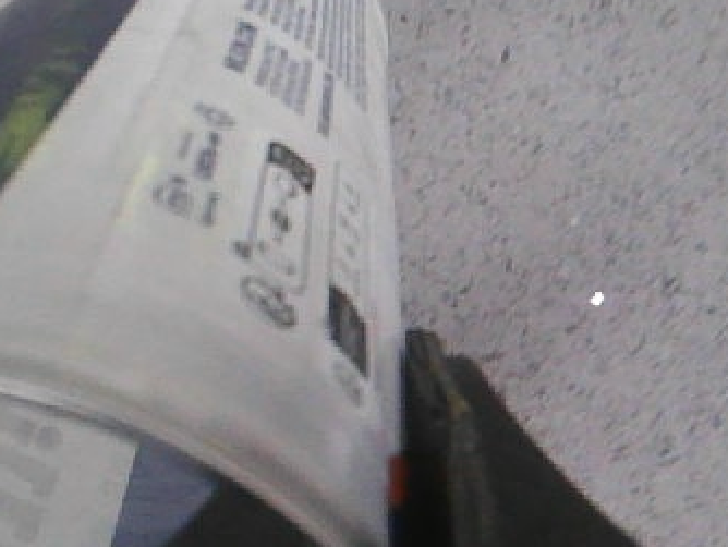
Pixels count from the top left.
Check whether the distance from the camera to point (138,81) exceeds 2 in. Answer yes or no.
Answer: Yes.
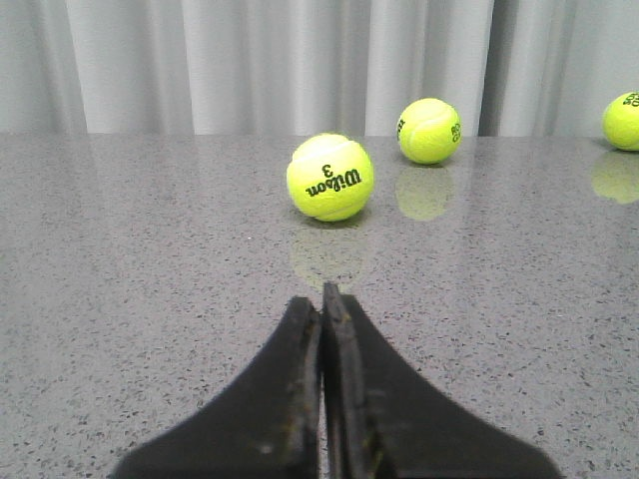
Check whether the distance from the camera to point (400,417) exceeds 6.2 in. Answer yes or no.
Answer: No.
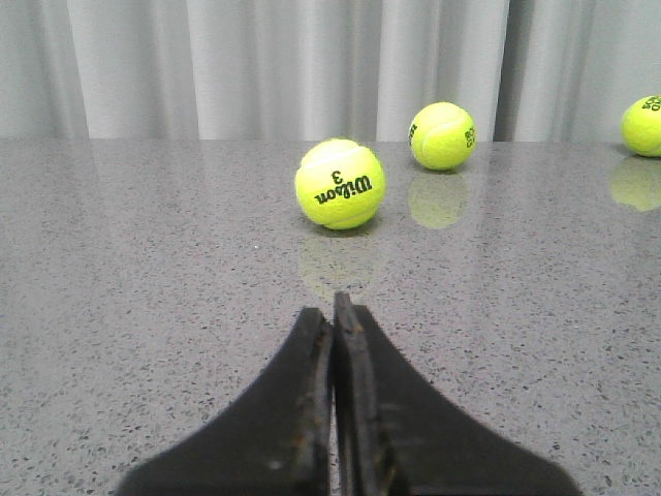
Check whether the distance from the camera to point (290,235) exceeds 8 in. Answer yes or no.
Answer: Yes.
